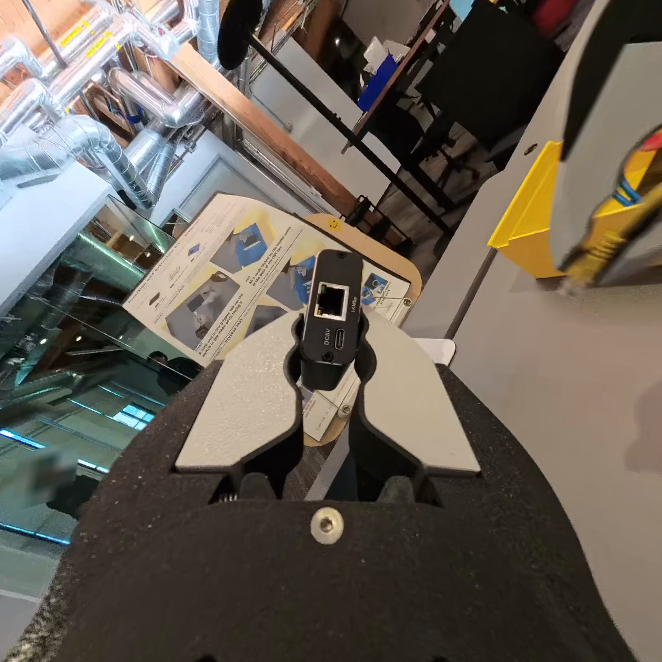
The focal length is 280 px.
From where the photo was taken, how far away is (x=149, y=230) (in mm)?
3024

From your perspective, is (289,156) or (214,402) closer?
(214,402)

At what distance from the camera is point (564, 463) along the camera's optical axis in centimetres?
28.0

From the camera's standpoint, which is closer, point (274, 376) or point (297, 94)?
point (274, 376)

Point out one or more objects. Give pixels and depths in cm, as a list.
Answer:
- grey worktop (537, 358): 36.6 cm
- black switch (331, 315): 11.8 cm

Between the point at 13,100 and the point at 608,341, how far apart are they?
3080 millimetres

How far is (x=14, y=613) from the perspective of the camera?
1949 mm

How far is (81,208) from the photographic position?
7.142 ft

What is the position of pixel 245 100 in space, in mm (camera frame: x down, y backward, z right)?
(-2166, -2610, -802)

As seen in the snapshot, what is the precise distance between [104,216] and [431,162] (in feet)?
13.695

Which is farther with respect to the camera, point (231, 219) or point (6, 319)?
point (6, 319)

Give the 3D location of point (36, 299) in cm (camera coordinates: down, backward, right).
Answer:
(-31.2, -277.7, -294.9)

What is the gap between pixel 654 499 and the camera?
222mm

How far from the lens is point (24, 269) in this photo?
2059mm

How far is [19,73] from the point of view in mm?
2013

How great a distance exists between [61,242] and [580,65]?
3.081 m

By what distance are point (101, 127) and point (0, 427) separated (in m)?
4.575

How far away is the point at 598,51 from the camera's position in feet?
0.373
